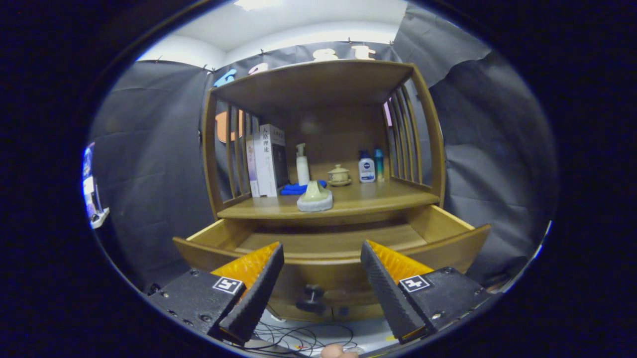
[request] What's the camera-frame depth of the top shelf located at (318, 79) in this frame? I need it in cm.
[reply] Somewhere near 36.8 cm.
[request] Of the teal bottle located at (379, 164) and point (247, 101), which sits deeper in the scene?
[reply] The teal bottle located at (379, 164) sits farther back.
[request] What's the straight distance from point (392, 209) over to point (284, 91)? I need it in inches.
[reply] My estimate is 19.0 in.
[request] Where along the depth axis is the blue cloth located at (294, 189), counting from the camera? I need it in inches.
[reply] Close to 20.2 in.
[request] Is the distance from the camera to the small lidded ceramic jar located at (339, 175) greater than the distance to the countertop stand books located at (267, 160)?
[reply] Yes
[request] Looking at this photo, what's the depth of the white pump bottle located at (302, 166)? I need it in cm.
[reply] About 59.1 cm from the camera.
